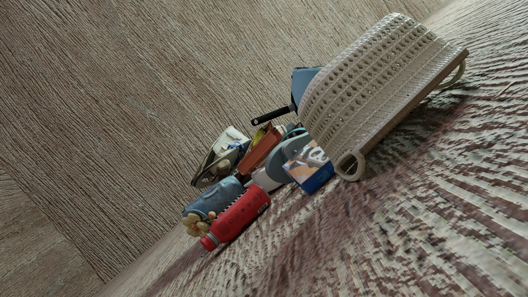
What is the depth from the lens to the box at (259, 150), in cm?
93.6
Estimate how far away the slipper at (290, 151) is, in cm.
88.5
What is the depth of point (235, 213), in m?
0.804
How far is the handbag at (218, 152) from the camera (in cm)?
111.2
